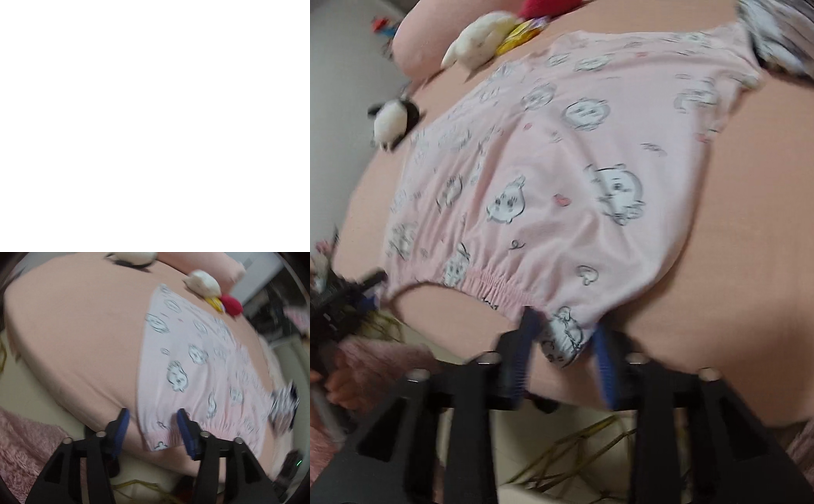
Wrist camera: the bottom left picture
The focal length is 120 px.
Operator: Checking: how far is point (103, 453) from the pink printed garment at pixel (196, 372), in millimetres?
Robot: 161 millimetres
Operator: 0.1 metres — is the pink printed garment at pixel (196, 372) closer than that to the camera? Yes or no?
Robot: no
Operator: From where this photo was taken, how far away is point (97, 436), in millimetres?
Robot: 70 millimetres
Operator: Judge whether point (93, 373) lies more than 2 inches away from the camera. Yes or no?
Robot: yes
